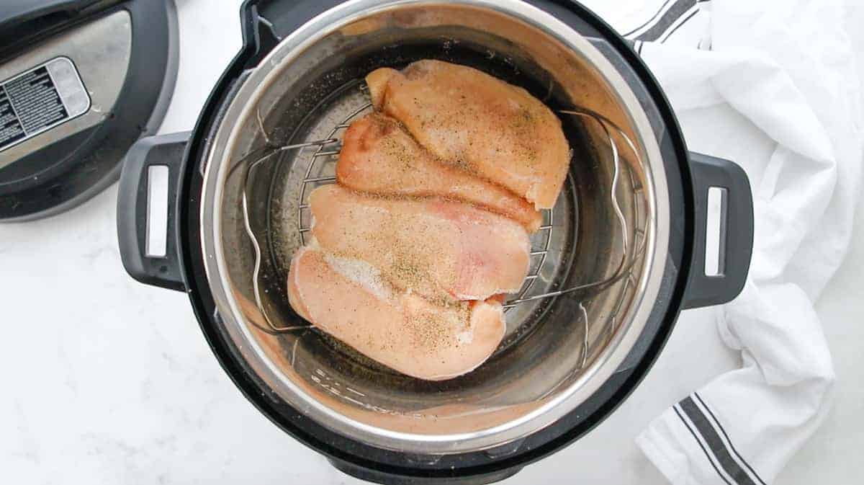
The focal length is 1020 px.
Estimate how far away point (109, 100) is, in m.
0.670
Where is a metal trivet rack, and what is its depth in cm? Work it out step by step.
Position in the image: (547, 216)
Edges: (243, 199), (644, 230)
Size in the image = √((644 − 243)² + (230 − 199)²) = 402 px
Real size ≈ 23.4 cm
Distance from the camera = focal length × real size / size in the image = 1020 × 23.4 / 402 = 59.4 cm
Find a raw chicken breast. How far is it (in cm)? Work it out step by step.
Position in the image: (423, 242)
Edges: (312, 215), (527, 268)
Size in the image = √((527 − 312)² + (268 − 215)²) = 221 px
Real size ≈ 12.6 cm
Distance from the camera = focal length × real size / size in the image = 1020 × 12.6 / 221 = 58.2 cm
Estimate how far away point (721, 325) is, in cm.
70.9
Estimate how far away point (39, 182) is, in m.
0.670
